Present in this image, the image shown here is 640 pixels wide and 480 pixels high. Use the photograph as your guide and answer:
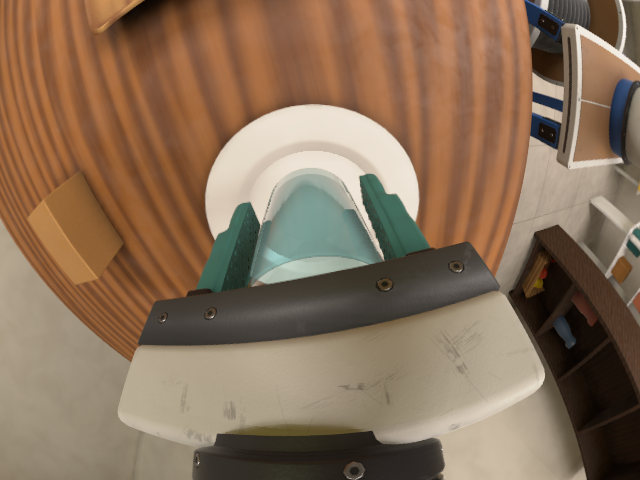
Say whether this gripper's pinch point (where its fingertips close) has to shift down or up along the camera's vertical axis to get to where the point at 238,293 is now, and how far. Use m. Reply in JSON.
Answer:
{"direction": "down", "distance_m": 0.040}

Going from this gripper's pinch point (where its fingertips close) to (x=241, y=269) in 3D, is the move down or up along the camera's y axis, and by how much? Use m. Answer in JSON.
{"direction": "down", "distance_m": 0.039}

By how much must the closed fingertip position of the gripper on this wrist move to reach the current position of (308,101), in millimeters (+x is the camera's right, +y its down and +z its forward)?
(-4, -125, 81)

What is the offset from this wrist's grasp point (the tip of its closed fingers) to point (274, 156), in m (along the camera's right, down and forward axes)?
(-0.043, -0.070, 0.108)

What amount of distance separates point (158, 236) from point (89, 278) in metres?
0.143

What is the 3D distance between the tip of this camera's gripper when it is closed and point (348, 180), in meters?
0.152

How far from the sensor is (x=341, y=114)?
22.7 cm

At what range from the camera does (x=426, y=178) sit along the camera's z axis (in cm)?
29.5

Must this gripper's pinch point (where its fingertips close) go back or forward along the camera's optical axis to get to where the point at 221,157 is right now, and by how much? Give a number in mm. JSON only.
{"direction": "forward", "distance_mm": 95}

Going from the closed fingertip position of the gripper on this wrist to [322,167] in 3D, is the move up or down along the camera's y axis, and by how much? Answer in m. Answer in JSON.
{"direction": "up", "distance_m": 0.061}

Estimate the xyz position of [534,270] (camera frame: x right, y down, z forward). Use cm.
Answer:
(186.3, 26.5, 151.0)

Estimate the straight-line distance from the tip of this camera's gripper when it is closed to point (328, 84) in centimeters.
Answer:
15.8

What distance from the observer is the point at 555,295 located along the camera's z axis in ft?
4.745

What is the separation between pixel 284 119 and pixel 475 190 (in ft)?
0.939

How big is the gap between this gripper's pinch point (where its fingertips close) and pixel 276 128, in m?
0.129

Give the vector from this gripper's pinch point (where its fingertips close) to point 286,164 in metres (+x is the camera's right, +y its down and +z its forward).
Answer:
(-0.031, -0.063, 0.120)

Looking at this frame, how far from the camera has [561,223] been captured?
1391mm

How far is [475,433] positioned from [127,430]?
3.633 metres

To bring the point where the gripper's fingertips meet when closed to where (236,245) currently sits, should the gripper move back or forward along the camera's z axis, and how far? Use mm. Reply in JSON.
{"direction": "back", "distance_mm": 36}

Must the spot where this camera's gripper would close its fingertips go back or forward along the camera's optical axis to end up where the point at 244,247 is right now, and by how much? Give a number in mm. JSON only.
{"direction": "back", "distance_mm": 28}
